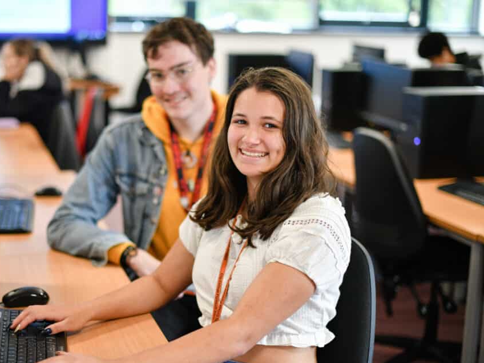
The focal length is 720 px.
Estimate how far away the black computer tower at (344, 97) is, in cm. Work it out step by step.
Opposite edges: (344, 69), (344, 131)
Actual size ≈ 35.5 cm
Size in the image = 131 - 69 = 62 px
Depth = focal length × actual size / size in the image = 720 × 35.5 / 62 = 412.3 cm
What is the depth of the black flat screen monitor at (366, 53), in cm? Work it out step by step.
Opposite edges: (352, 52), (385, 54)
Actual size ≈ 21.5 cm
Size in the image = √((385 - 352)² + (54 - 52)²) = 33 px
Depth = focal length × actual size / size in the image = 720 × 21.5 / 33 = 469.1 cm
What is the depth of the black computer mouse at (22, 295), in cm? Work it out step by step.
Opposite edges: (1, 300), (48, 294)
Actual size ≈ 10.8 cm
Size in the image = √((48 - 1)² + (300 - 294)²) = 47 px
Depth = focal length × actual size / size in the image = 720 × 10.8 / 47 = 165.4 cm
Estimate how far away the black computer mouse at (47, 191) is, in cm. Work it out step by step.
Opposite edges: (35, 192), (62, 192)
Actual size ≈ 10.5 cm
Size in the image = 62 - 35 = 27 px
Depth = focal length × actual size / size in the image = 720 × 10.5 / 27 = 280.0 cm
